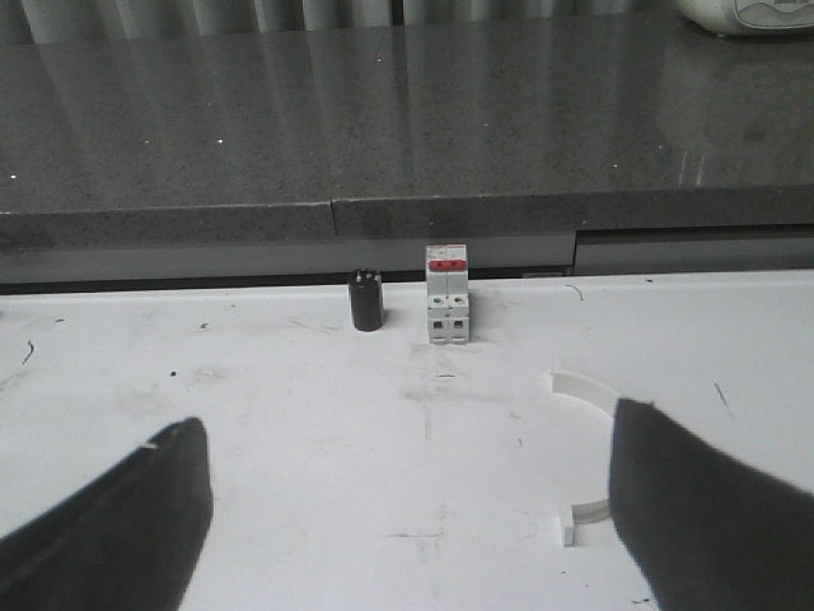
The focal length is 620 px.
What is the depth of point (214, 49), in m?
1.015
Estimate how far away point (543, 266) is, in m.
0.617
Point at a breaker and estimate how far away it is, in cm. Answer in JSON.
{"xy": [448, 264], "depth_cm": 51.8}
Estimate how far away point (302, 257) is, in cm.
62.0
